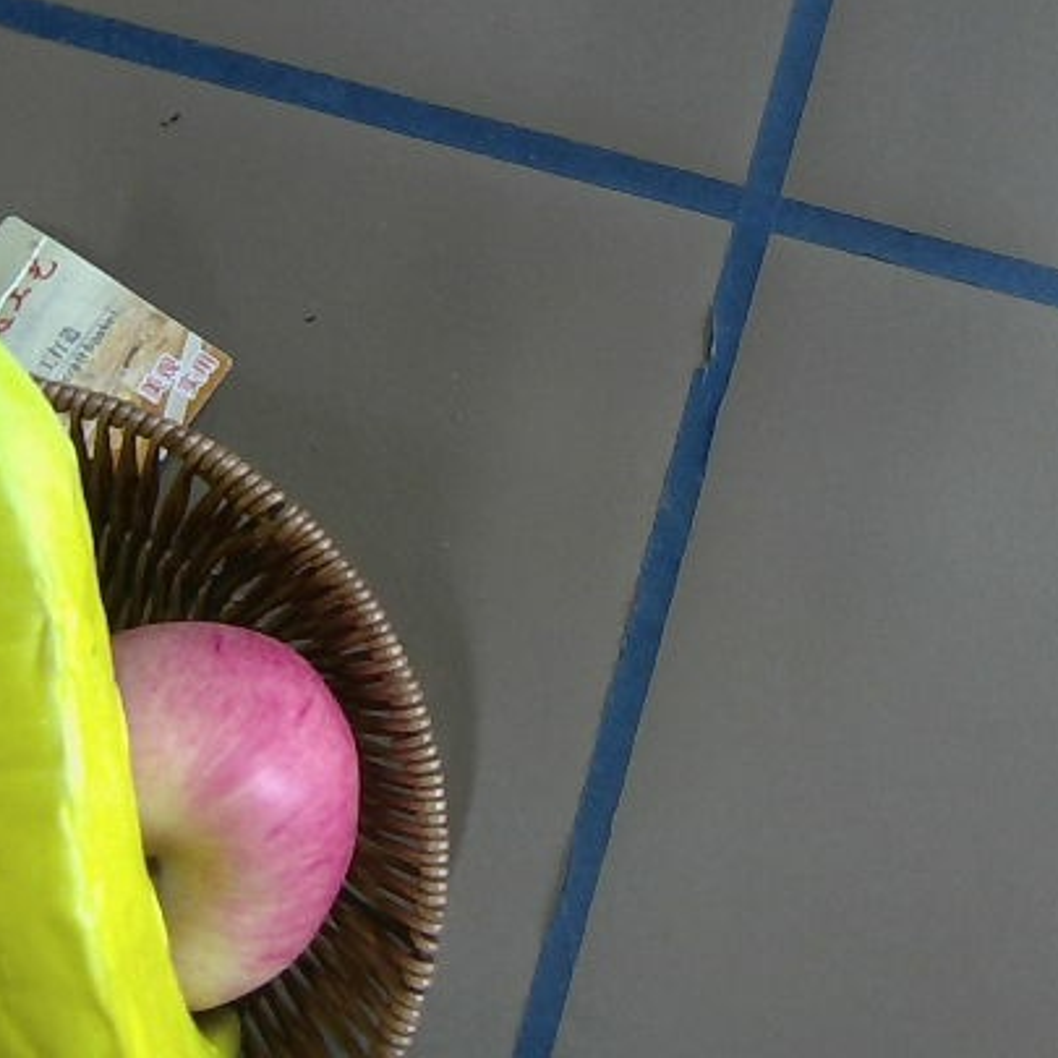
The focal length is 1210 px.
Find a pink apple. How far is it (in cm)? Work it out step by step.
Position in the image: (252, 785)
Edge pixels: (223, 624), (279, 973)
Size in pixels = sqrt((279 - 223)**2 + (973 - 624)**2) = 353 px
Real size ~ 7.5 cm
Depth = focal length * real size / size in pixels = 1210 * 7.5 / 353 = 25.7 cm
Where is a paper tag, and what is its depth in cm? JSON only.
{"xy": [64, 327], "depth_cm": 31.6}
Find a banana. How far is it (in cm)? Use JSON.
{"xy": [1, 693], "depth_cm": 20.0}
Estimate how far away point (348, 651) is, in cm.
29.0
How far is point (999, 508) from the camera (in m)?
0.328
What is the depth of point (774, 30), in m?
0.327
